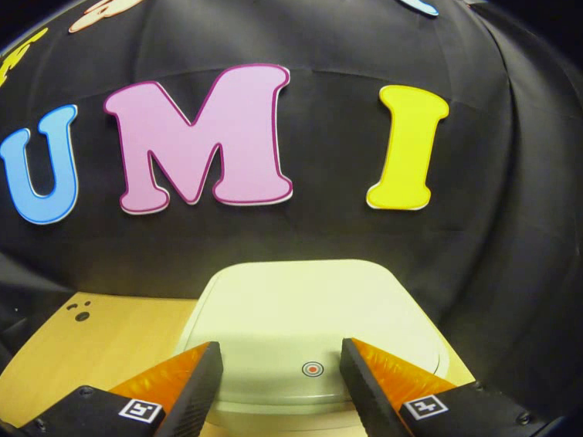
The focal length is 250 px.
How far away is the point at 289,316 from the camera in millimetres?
189

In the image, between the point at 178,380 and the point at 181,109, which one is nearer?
the point at 178,380

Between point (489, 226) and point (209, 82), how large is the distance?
2.501ft

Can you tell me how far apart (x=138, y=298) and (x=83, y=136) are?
22.52 inches

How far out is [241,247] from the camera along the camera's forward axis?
0.52 meters

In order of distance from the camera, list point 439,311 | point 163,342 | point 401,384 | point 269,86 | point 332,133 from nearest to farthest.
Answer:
point 401,384 < point 269,86 < point 332,133 < point 163,342 < point 439,311

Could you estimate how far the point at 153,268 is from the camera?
0.54 meters

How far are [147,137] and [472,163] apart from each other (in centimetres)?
70.0

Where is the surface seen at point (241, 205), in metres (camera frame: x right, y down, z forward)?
(-0.096, -0.029, 0.472)

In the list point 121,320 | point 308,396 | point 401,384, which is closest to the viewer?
point 401,384

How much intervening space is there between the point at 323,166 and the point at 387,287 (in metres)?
0.29

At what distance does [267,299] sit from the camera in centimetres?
21.5

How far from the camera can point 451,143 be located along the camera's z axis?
0.44 meters

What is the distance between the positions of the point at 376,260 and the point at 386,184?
21.7cm

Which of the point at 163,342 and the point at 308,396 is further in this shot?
the point at 163,342

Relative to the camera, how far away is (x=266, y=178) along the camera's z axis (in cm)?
45.0

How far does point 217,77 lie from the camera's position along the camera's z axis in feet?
1.16

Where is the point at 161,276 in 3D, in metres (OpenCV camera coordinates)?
(-0.338, 0.164, 0.561)

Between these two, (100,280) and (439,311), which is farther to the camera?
(439,311)

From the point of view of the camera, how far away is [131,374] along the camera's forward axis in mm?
342

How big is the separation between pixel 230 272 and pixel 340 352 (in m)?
0.17

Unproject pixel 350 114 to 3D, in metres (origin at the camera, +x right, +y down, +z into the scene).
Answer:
(0.108, -0.217, 0.408)

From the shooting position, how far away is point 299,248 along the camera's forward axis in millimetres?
533
